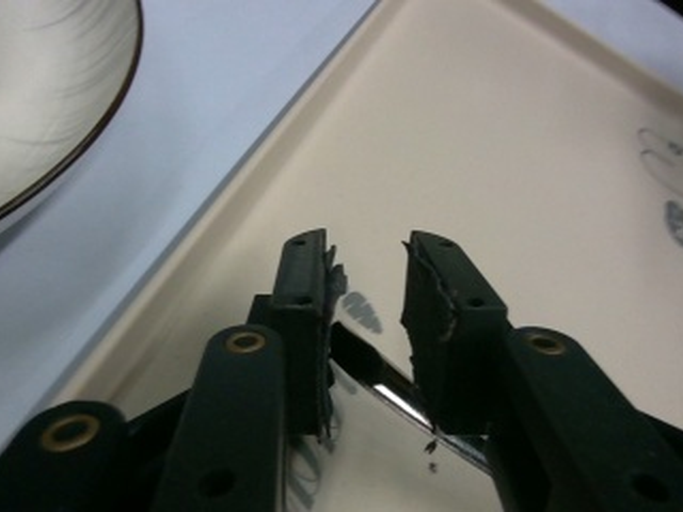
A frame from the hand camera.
range to point (218, 92) (cm) = 16
range to the handle @ (374, 382) (cm) = 11
more remote of point (167, 280) and point (242, 402) = point (167, 280)
